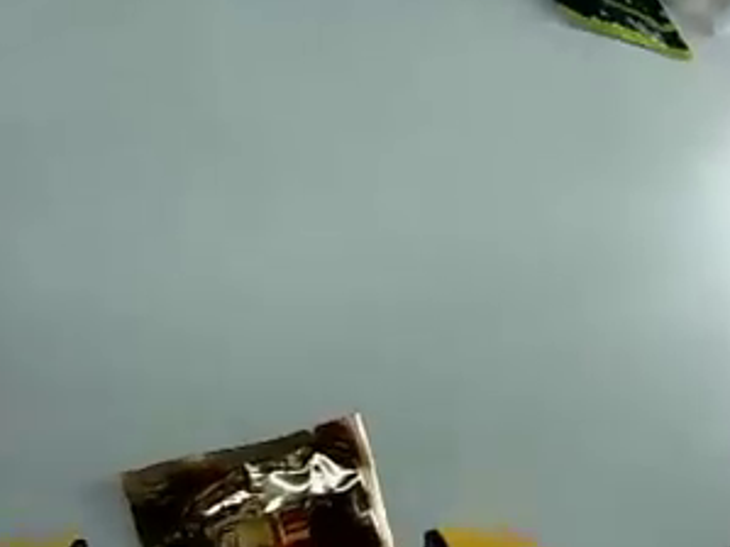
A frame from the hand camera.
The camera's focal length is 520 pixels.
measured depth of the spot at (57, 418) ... 11.0 cm
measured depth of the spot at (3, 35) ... 14.6 cm
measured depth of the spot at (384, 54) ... 18.3 cm
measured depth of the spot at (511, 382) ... 14.8 cm
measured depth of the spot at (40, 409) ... 10.9 cm
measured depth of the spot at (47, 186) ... 13.1 cm
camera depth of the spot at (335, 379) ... 13.4 cm
